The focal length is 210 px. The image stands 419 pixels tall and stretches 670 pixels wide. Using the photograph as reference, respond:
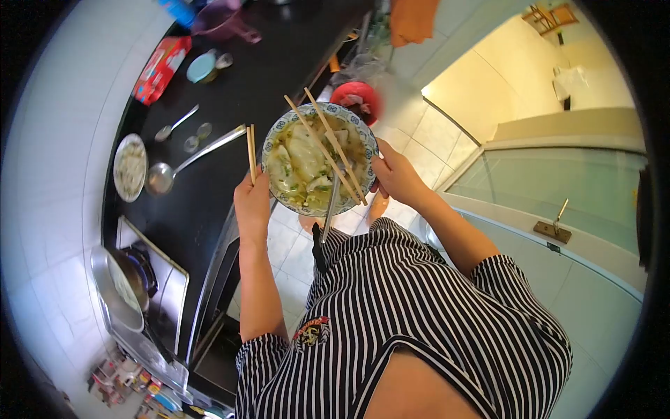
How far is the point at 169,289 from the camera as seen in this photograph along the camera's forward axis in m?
0.563

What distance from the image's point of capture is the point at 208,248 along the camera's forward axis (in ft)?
1.777

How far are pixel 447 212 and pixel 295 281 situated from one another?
124.0 cm

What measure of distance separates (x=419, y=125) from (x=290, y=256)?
118.4 cm

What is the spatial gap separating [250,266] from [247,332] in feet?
0.409

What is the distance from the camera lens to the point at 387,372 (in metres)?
0.155

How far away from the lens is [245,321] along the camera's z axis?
317 mm

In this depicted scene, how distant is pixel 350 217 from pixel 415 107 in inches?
32.36

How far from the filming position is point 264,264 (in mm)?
322

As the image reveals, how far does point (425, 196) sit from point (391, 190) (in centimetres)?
5.7

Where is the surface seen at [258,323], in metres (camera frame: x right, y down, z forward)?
(-0.113, 0.178, 0.313)

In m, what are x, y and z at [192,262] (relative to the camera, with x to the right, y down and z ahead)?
(-0.411, 0.142, 0.552)

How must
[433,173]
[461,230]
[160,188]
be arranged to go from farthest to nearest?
[433,173]
[160,188]
[461,230]

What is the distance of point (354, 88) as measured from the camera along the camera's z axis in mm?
968

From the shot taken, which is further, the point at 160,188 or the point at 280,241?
the point at 280,241

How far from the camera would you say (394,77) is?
37.56 inches

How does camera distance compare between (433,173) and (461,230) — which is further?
(433,173)

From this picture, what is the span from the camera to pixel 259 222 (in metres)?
0.313

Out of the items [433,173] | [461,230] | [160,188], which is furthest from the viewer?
[433,173]

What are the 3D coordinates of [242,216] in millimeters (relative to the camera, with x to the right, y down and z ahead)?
(-131, -1, 317)

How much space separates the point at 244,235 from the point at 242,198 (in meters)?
0.057

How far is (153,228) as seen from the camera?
0.521 metres
